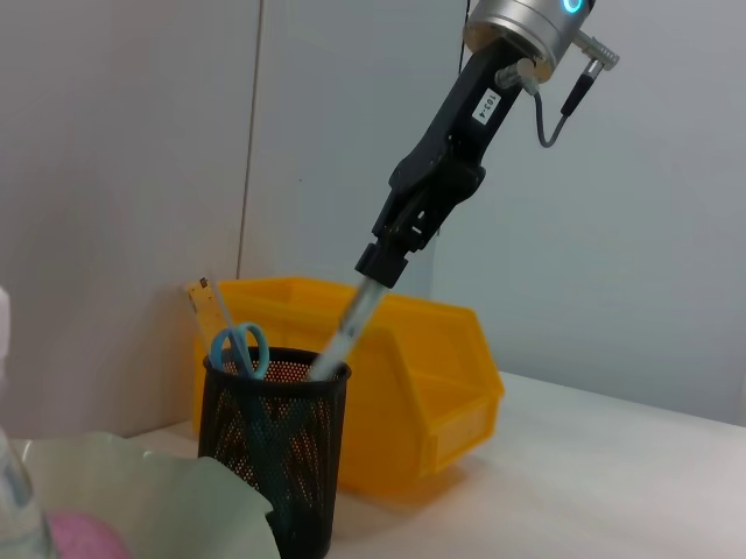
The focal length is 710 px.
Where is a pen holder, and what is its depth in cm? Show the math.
Position in the image: (273, 430)
Edges: (199, 443), (338, 459)
Size in the image = √((338 - 199)² + (459 - 443)²) = 140 px
Actual size ≈ 7.5 cm
Depth = focal length · actual size / size in the image = 710 · 7.5 / 140 = 38.0 cm
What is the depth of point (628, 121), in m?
0.880
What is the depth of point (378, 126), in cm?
78.2
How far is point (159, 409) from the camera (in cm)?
56.4
